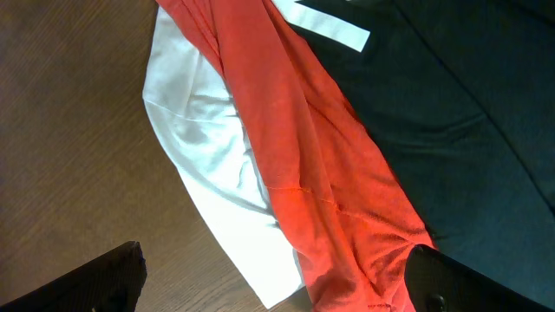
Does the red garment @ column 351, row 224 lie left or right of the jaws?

Right, no doubt.

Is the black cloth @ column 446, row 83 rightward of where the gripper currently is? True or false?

True.

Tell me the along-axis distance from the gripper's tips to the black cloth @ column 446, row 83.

The black cloth @ column 446, row 83 is 0.131 metres ahead.

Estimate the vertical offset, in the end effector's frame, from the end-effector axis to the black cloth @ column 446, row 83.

0.035 metres up relative to the gripper axis.

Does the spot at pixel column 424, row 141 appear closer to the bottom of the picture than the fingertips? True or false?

False.

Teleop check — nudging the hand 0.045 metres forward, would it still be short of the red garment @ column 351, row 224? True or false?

True.

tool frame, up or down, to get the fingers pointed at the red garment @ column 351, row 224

It's down in the gripper's frame.

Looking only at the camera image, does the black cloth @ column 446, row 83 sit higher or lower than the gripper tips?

In the camera image, the black cloth @ column 446, row 83 appears higher than the gripper tips.

